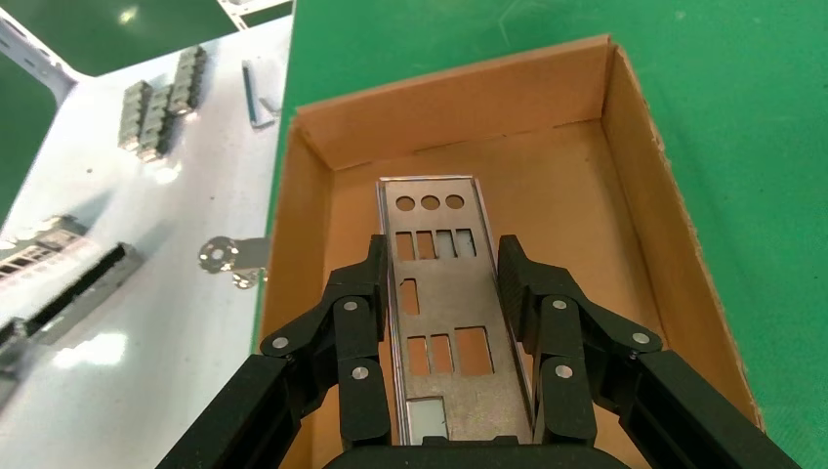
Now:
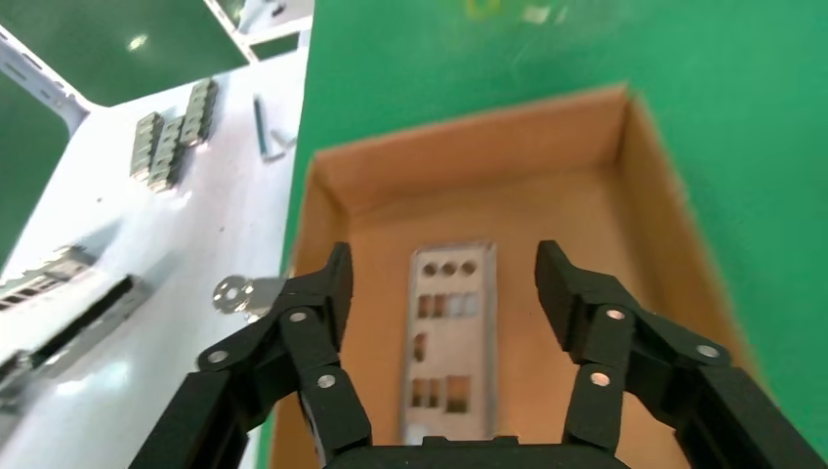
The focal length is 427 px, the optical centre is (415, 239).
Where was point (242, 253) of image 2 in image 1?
[233, 220]
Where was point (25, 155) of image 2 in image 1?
[11, 125]
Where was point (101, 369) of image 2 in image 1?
[95, 336]
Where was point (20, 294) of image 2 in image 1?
[13, 264]
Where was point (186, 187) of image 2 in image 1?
[176, 156]
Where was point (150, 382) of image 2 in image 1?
[145, 347]
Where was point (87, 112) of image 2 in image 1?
[74, 82]
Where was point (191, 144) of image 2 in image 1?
[180, 112]
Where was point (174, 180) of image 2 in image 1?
[163, 149]
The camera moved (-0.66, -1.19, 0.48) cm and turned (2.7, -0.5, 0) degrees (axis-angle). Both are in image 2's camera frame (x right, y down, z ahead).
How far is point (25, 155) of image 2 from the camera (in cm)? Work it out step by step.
Match in image 1: (11, 125)
Lens distortion: small
Corrected for the turn = (11, 125) rotated by (-2.7, 0.5, 0) degrees = (22, 147)
Shift in y = 147 - 155 = -8 px, too small to triangulate
Estimated depth ≈ 59.4 cm
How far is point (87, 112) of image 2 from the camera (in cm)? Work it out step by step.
Match in image 1: (74, 82)
Lens distortion: small
Corrected for the turn = (74, 82) rotated by (-2.7, 0.5, 0) degrees = (85, 105)
Shift in y = 105 - 112 = -7 px, too small to triangulate
Estimated depth ≈ 65.6 cm
